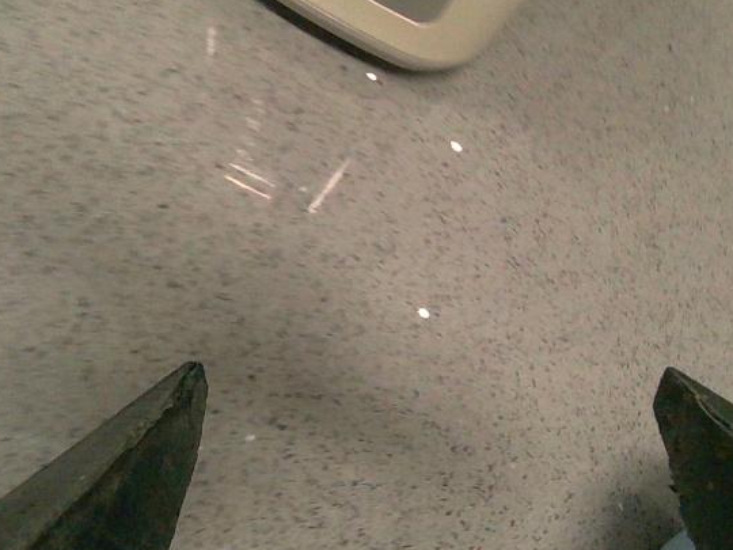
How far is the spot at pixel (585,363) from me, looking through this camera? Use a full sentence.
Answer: The spot at pixel (585,363) sits 0.271 meters from the camera.
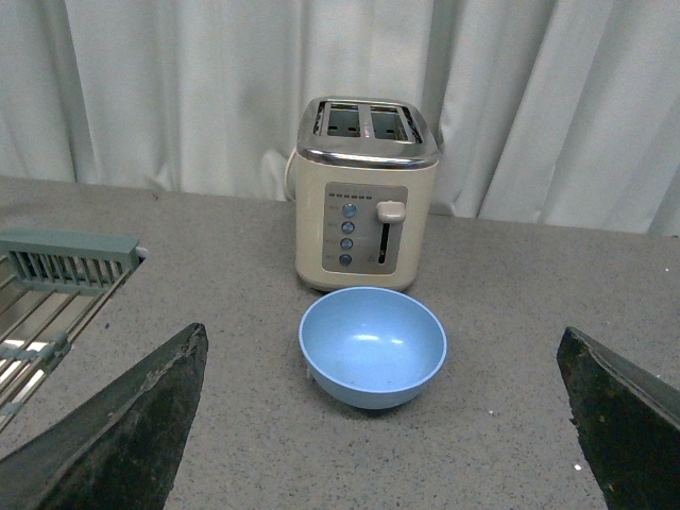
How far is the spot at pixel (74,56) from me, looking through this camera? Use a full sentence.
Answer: The spot at pixel (74,56) sits 0.646 meters from the camera.
